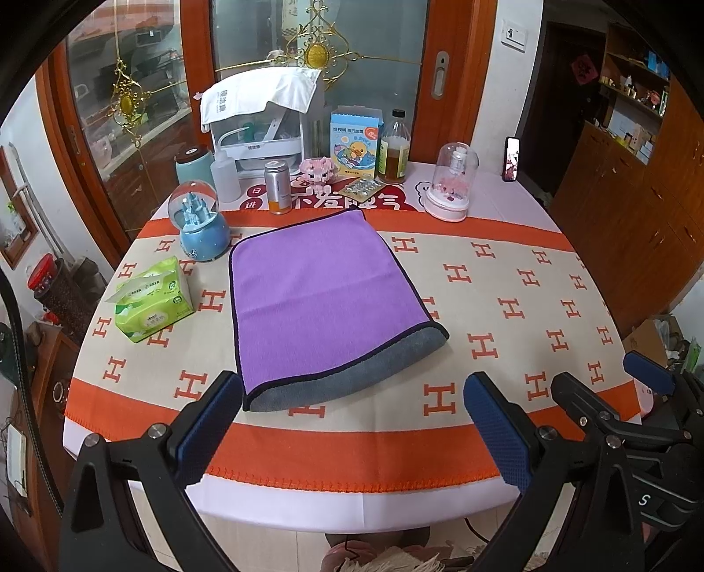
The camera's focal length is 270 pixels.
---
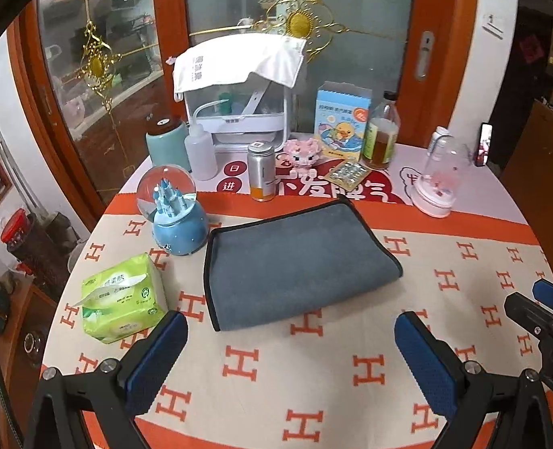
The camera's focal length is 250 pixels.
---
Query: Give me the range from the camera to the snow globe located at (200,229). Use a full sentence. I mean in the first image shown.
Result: The range from the camera to the snow globe located at (200,229) is 41.9 centimetres.
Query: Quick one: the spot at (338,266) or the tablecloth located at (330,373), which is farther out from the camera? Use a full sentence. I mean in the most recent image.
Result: Measured from the camera, the farther of the tablecloth located at (330,373) and the spot at (338,266) is the spot at (338,266).
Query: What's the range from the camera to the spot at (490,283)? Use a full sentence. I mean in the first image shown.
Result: From where the picture was taken, the spot at (490,283) is about 46.3 centimetres away.
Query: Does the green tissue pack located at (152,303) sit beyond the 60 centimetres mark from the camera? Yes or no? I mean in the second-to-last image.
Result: no
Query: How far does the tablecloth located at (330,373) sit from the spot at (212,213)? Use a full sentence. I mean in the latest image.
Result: Going straight from the spot at (212,213) to the tablecloth located at (330,373) covers 35.7 centimetres.
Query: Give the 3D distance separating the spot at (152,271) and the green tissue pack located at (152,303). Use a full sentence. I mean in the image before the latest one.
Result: Taking depth into account, the spot at (152,271) and the green tissue pack located at (152,303) are 6.8 centimetres apart.
